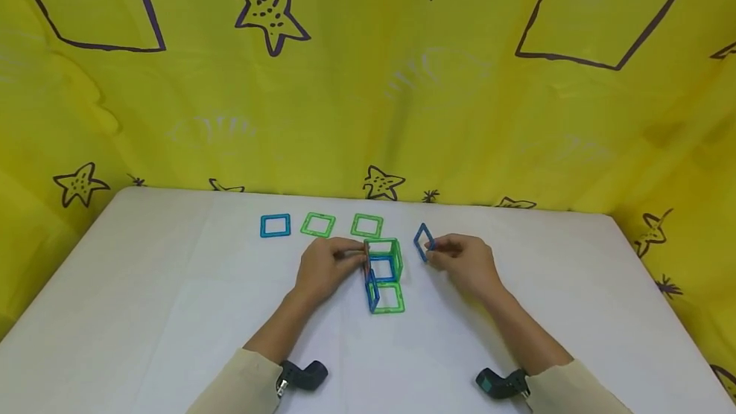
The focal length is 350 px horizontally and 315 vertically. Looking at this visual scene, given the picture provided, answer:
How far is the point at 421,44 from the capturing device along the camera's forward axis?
1.471ft

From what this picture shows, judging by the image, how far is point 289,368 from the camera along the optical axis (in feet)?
1.489

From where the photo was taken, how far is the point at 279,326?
0.478 meters

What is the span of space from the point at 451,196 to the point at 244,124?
1.363ft

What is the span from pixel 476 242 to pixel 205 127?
0.475 meters

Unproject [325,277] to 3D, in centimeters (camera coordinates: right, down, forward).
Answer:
(-6.5, 11.8, 53.5)

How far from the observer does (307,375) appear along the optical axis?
452 millimetres

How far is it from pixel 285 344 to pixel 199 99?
41.2 cm

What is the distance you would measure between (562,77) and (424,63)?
0.191 meters

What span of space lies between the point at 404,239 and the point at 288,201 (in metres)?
0.246

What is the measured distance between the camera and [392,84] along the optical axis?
497mm

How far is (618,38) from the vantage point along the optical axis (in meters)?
0.452

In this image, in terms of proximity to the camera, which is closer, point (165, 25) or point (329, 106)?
point (165, 25)

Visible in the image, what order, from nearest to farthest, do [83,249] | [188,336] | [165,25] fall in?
1. [165,25]
2. [188,336]
3. [83,249]

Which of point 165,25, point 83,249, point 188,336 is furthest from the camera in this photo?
point 83,249

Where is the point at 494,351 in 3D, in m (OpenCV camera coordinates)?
(0.179, 0.228, 0.529)

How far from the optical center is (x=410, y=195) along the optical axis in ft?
2.317

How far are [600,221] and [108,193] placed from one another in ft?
3.187

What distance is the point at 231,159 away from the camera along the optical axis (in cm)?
63.0

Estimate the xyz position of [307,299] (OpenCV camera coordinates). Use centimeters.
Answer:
(-8.7, 14.7, 51.3)

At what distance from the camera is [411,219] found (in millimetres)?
683

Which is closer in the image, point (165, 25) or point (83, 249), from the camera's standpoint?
point (165, 25)

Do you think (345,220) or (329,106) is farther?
(345,220)
